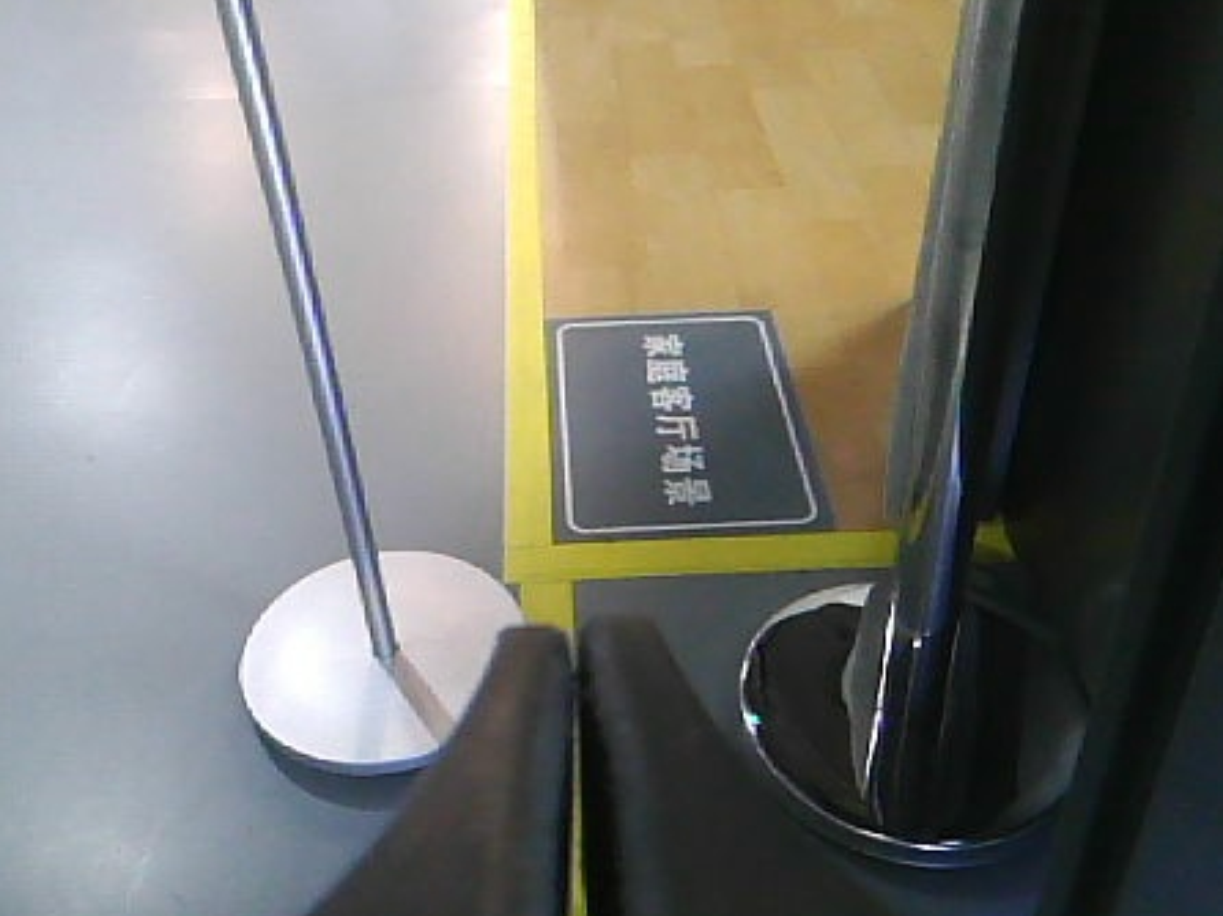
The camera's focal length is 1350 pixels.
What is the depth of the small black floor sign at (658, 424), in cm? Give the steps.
True size ~ 29.8 cm
Edges: (556, 429), (803, 419)
Apparent size = sqrt((803 - 556)**2 + (429 - 419)**2) = 247 px
Depth = focal length * true size / apparent size = 1350 * 29.8 / 247 = 162.9 cm
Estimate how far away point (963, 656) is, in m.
1.26
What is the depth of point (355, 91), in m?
2.50
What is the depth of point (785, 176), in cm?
214.6
